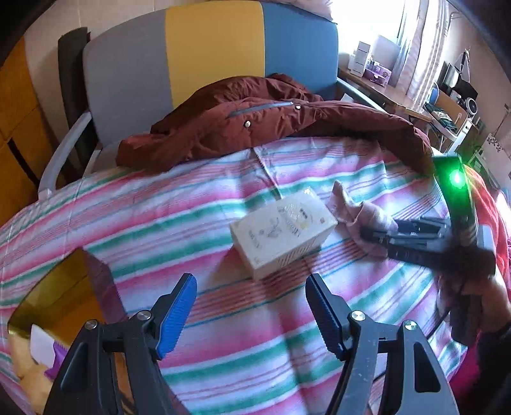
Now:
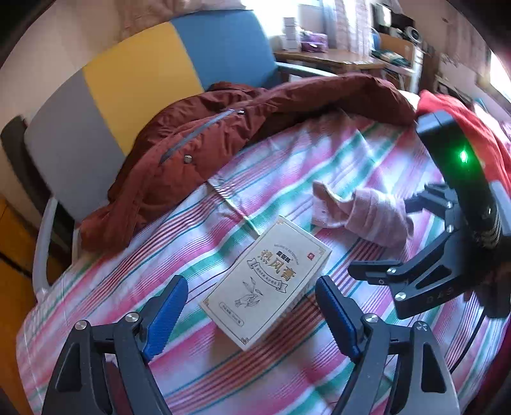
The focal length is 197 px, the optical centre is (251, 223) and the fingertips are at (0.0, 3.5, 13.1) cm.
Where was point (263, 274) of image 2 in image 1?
[286, 218]
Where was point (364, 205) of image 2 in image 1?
[368, 214]
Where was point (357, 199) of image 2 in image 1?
[364, 208]
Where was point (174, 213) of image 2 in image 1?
[218, 161]
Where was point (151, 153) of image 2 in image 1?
[222, 107]
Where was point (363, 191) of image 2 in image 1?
[370, 205]
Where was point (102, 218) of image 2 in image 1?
[155, 140]
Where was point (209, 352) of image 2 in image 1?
[212, 276]
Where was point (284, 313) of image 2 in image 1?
[290, 254]
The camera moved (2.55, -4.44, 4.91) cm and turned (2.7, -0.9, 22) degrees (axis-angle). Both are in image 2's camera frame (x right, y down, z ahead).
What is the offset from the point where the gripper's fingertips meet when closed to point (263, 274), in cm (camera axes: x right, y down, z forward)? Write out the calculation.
Match in image 1: (286, 218)
Lens distortion: small
Corrected for the turn = (286, 218) rotated by (-2.7, 0.9, -22) degrees = (286, 214)
Shift in y = 214 - 274 = -60 px
Pixels from centre = 214 - 223 = -9 px
Depth = (focal length * move down - pixels from centre * move ahead) / shift = (197 * (-4.44) - (-9) * 4.91) / (-60) = (-874.68 - (-44.19)) / (-60) = -830.49 / (-60) = 13.8 cm
Right of the camera = (x - centre x) * depth / focal length = (263 - 251) * 13.8 / 197 = 0.8 cm
Down from the camera = (y - centre y) * depth / focal length = (274 - 223) * 13.8 / 197 = 3.6 cm
From the fingertips = (right, down, depth) - fingertips = (0.8, 3.6, 13.8) - (0.0, 3.5, 13.1) = (0.8, 0.1, 0.7) cm
If I closed now, would that point be between the fingertips? maybe
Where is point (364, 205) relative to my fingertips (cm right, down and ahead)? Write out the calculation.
Match in image 1: (368, 214)
Lens distortion: too large to triangulate
Depth by eye ~ 17.2 cm
Right of the camera ~ 11.3 cm
Down from the camera ~ -1.8 cm
From the fingertips = (right, down, depth) - fingertips = (11.3, -1.8, 17.2) - (0.0, 3.5, 13.1) = (11.3, -5.3, 4.1) cm
If I closed now, would that point be between the fingertips? no
